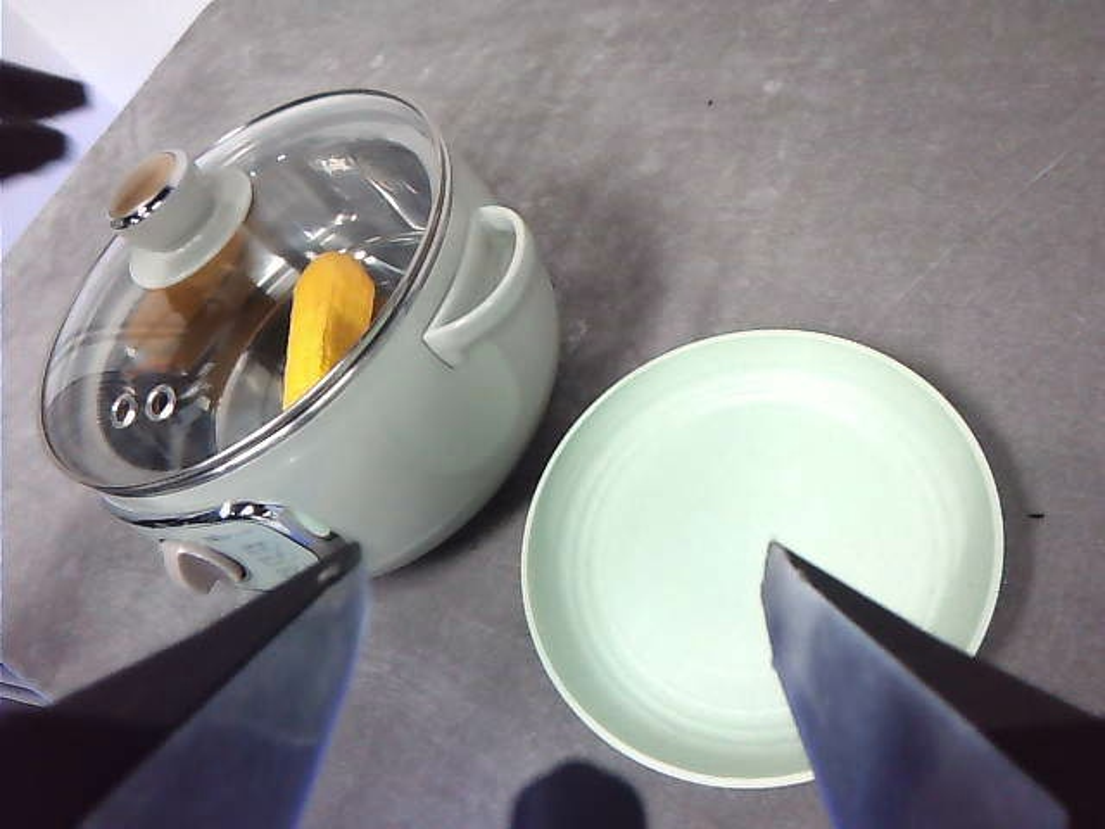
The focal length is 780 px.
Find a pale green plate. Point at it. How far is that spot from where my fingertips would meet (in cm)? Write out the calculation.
Where the fingertips would meet: at (565, 562), depth ≈ 13.4 cm
Pale green plate: at (750, 439), depth ≈ 36.9 cm
Forward = object depth - fingertip depth = 36.9 - 13.4 = 23.5 cm
Right of the fingertips ≈ 8.7 cm
Down from the fingertips ≈ -1.3 cm
Distance = √(forward² + right² + down²) = √(23.5² + 8.7² + (-1.3)²) = 25.1 cm
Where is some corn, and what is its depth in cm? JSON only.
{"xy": [335, 292], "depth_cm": 43.7}
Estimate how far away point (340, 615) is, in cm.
11.4
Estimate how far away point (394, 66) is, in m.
0.724
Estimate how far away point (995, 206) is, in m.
0.383
